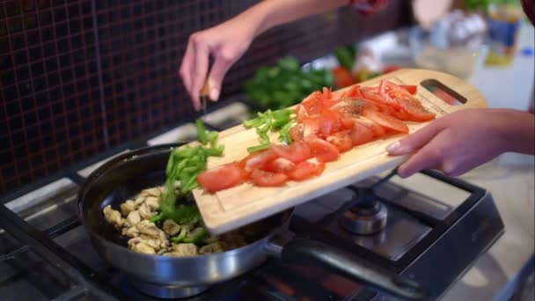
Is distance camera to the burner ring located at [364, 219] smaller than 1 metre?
no
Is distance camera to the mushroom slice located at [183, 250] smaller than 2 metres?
yes
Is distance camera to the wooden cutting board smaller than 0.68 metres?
no
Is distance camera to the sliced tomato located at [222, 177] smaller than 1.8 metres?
yes
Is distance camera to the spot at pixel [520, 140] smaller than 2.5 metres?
yes
